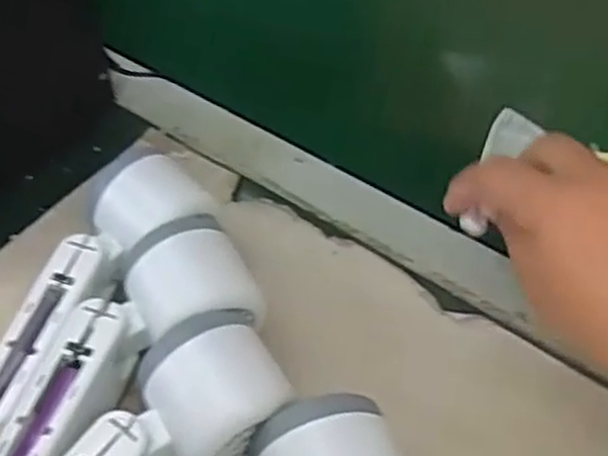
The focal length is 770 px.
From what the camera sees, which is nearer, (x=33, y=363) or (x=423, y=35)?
(x=33, y=363)

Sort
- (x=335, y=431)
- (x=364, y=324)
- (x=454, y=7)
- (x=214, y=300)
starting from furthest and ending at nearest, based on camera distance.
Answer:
(x=454, y=7) → (x=364, y=324) → (x=214, y=300) → (x=335, y=431)

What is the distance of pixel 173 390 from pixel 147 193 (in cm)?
11.2

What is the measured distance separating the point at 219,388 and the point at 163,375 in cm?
2.5

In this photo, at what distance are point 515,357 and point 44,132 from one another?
0.287 m

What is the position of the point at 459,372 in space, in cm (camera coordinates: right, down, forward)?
(7.2, 6.8, 38.4)

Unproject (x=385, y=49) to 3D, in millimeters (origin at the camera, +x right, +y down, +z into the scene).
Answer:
(85, -189, 821)

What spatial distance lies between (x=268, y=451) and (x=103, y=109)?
0.264 m

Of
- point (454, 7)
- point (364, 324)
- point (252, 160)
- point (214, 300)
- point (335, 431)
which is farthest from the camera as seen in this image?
point (454, 7)

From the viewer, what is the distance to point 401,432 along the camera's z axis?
380 millimetres

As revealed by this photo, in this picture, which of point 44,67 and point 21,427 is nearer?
point 21,427

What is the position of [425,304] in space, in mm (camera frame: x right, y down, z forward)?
(60, 38, 405)

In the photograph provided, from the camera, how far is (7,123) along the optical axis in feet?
1.391

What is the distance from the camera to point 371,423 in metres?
0.323

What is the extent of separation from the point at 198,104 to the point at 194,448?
0.804 ft

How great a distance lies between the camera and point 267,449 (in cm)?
31.4

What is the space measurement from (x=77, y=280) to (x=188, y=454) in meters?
0.100

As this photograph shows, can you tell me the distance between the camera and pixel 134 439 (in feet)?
1.029

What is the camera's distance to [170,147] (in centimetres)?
47.9

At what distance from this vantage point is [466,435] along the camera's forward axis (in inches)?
14.60

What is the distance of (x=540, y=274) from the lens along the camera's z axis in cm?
33.2

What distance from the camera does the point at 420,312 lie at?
40.4 cm

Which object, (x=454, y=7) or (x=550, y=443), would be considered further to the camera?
(x=454, y=7)
